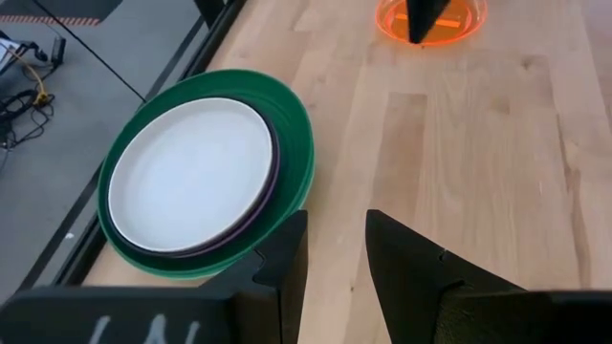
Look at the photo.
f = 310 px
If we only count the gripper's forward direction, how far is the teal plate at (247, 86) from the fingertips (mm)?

311mm in the pointing direction.

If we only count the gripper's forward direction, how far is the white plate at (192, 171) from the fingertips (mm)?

230mm in the pointing direction.

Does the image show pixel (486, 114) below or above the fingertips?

In the image, pixel (486, 114) is above the fingertips.

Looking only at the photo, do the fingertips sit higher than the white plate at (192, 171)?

No.

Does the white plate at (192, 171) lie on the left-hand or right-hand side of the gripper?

Left, no doubt.

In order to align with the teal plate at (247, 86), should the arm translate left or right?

Left, as far as I can tell.

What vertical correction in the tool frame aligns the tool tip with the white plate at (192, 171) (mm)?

Go 59mm down.

